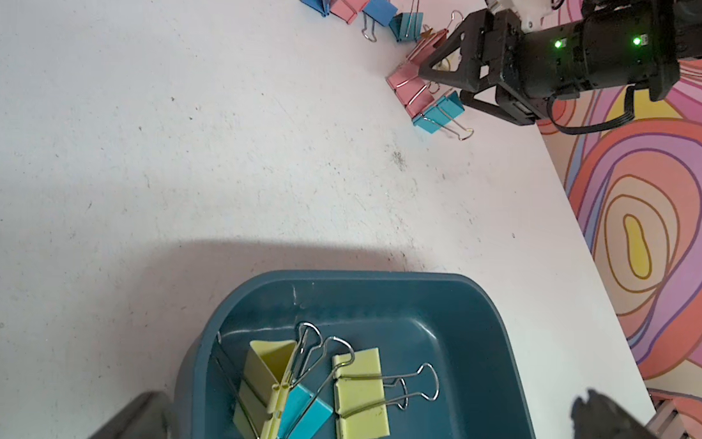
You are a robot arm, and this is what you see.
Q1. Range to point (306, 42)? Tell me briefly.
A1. Somewhere near 42.1 centimeters.

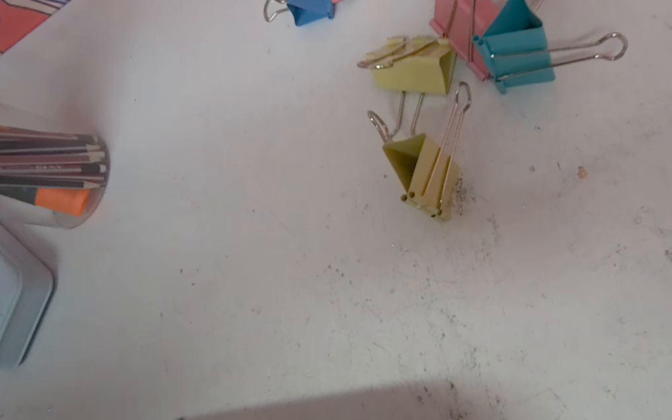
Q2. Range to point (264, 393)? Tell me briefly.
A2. Somewhere near 30.9 centimeters.

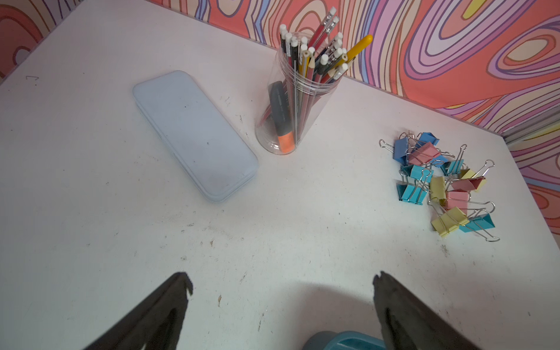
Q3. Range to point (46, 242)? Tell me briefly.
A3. Somewhere near 21.4 centimeters.

